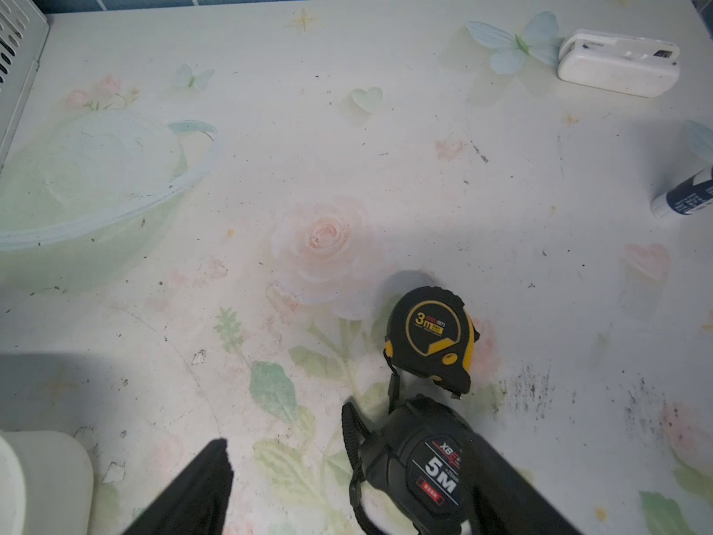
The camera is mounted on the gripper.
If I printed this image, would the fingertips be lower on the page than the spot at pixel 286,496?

No.

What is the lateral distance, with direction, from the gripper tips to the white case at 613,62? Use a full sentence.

Compared with the fingertips, the white case at 613,62 sits off to the side by 27.2 centimetres right.

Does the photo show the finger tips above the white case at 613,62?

No.

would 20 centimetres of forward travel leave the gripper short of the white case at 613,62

Yes

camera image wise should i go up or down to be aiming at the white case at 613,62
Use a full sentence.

In the camera picture, the jaws need to travel toward the white case at 613,62 by going up.

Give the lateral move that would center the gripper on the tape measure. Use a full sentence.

Compared with the fingertips, the tape measure sits off to the side by 6.6 centimetres right.

